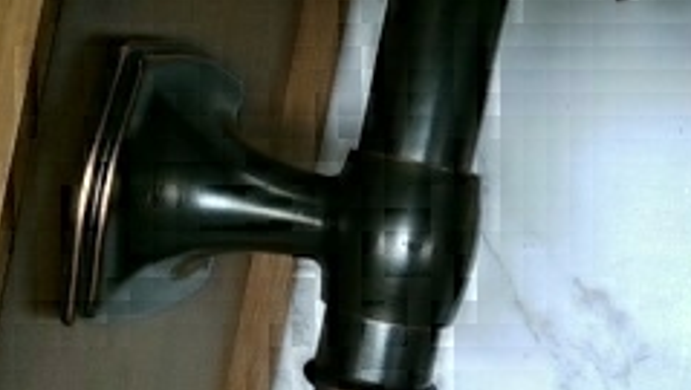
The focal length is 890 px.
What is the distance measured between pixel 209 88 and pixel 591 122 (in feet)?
0.35

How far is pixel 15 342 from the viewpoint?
0.476ft

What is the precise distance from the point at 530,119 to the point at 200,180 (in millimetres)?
105

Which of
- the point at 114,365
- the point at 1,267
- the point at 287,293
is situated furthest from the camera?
the point at 287,293

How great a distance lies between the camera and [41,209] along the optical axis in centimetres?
13.7

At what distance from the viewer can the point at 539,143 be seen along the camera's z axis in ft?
0.73

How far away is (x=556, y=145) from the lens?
8.76 inches

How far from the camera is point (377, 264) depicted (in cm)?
14.4

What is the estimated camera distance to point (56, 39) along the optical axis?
125mm

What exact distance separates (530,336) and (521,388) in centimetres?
1.3

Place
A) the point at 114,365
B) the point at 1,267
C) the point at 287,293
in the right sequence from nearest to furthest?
1. the point at 1,267
2. the point at 114,365
3. the point at 287,293

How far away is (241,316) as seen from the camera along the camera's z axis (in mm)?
235

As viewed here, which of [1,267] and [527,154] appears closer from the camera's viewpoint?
[1,267]

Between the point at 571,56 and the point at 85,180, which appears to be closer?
the point at 85,180

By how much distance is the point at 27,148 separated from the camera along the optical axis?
12.9 cm

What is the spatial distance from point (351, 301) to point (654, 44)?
0.12m

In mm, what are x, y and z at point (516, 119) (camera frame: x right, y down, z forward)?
(44, -19, 225)

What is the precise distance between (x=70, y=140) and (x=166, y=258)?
1.07 inches

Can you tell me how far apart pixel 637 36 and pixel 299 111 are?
8.6cm

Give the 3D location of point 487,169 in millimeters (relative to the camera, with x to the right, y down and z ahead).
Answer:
(36, -7, 228)

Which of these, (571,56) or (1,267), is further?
(571,56)

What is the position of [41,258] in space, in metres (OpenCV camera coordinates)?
(-0.046, 0.009, 0.143)

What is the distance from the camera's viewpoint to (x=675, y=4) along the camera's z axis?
0.695 ft
